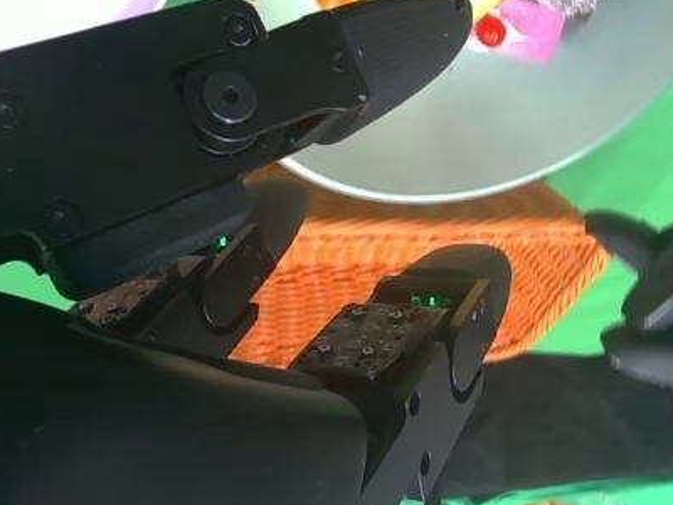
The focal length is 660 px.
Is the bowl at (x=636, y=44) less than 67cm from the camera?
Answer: Yes
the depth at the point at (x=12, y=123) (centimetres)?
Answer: Depth: 7.0cm.
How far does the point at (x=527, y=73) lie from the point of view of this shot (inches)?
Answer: That's 13.1in.
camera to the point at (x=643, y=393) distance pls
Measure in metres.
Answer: I'd estimate 1.047m.
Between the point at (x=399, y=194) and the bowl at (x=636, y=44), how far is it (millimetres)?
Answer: Just about 131mm.
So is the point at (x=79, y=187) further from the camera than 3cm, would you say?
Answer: Yes
